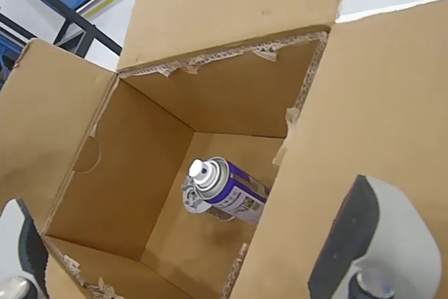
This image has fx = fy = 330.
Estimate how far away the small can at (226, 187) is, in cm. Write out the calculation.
Physical size: about 4.4 cm
Edge pixels: (216, 208), (237, 167)
Apparent size = sqrt((237 - 216)^2 + (208 - 167)^2) = 46 px
Depth = focal length * physical size / apparent size = 330 * 4.4 / 46 = 31.6 cm
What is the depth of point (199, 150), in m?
0.492
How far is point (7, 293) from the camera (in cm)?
7.6
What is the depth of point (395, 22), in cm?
17.3
